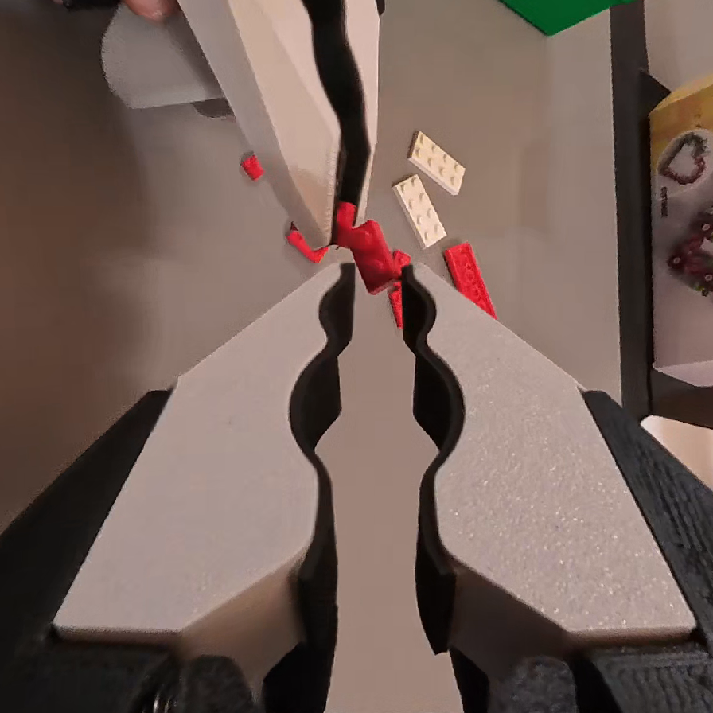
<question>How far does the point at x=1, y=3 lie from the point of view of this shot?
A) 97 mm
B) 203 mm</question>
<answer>B</answer>
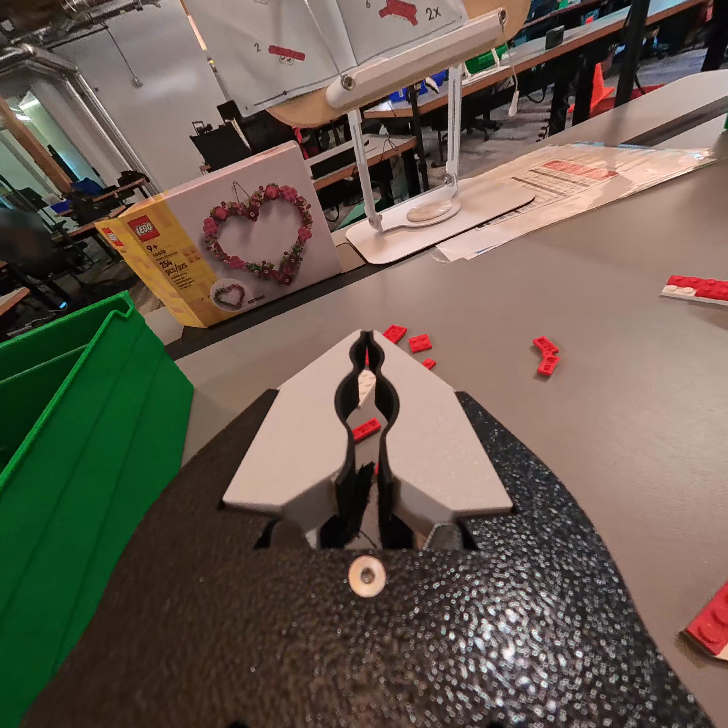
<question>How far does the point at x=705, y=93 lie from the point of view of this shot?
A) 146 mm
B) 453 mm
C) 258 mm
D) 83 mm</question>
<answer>B</answer>
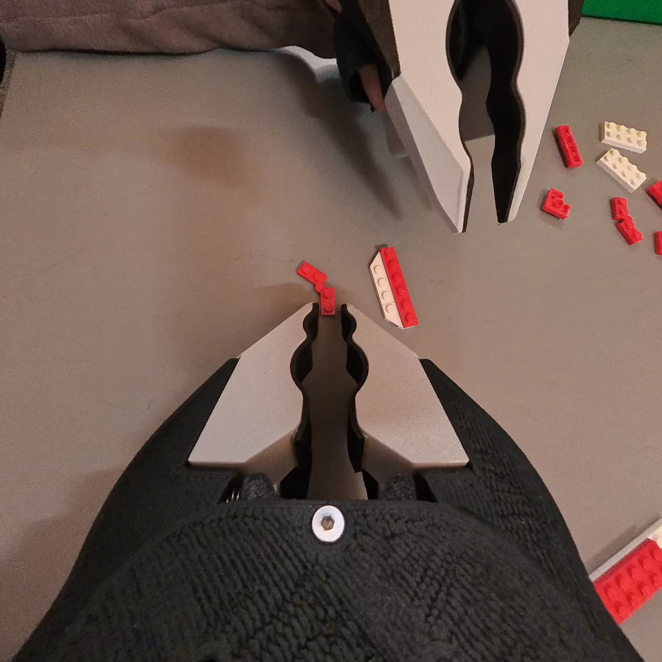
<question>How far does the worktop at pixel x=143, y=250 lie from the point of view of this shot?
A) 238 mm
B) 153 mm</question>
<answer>B</answer>
